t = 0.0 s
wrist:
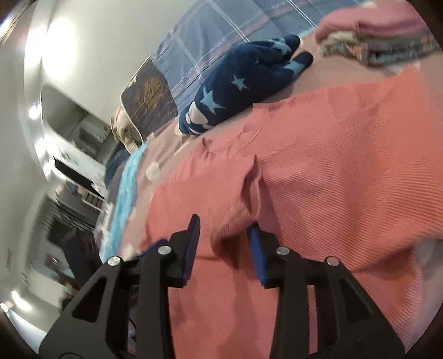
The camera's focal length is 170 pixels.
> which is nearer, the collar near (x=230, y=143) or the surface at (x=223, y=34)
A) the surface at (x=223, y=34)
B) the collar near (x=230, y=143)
B)
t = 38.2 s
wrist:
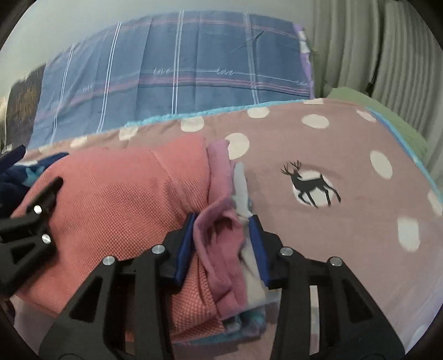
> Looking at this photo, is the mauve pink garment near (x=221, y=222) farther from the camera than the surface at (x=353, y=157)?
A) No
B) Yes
A)
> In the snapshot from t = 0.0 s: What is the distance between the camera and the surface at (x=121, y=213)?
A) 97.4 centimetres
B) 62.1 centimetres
B)
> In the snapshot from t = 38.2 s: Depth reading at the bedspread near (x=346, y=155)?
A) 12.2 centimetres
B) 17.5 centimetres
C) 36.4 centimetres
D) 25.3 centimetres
D)
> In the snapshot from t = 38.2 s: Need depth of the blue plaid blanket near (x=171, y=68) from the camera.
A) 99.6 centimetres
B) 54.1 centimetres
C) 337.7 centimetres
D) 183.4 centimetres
B)
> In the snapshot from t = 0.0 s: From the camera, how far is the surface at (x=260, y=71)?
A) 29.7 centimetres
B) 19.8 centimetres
B)
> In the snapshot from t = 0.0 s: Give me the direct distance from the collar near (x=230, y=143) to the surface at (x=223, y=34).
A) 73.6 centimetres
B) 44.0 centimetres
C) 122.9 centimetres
A)
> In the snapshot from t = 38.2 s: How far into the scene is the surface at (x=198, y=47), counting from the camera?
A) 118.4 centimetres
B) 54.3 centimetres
B)
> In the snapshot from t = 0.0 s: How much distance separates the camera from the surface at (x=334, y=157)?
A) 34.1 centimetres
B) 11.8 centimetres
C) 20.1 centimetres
B)
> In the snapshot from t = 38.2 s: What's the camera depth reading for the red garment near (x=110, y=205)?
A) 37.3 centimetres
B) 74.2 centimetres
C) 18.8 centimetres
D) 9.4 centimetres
D)
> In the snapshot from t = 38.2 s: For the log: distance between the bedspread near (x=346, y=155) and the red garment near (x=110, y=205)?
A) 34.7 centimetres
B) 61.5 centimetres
A)
